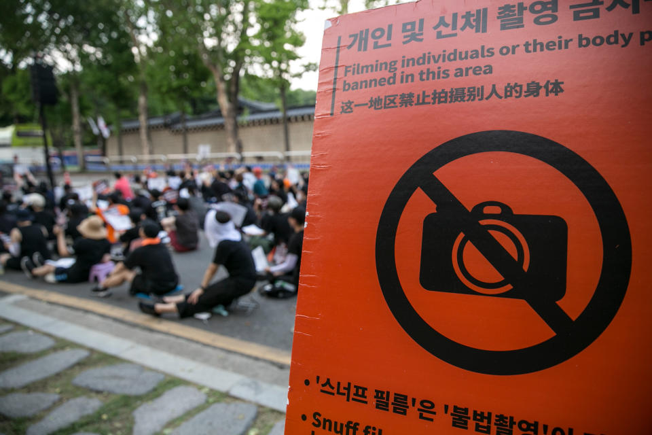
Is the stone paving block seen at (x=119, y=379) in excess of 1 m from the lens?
Yes.
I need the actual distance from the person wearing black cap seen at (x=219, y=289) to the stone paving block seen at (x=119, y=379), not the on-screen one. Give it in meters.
1.12 m.
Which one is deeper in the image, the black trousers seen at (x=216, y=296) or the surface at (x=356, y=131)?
The black trousers seen at (x=216, y=296).
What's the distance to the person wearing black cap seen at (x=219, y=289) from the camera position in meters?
4.05 m.
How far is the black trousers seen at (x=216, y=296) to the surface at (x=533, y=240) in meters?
3.12 m.
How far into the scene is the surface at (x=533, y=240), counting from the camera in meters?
1.45 m.
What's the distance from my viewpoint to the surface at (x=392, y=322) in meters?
1.54 m.
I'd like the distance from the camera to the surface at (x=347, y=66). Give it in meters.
1.63 m.
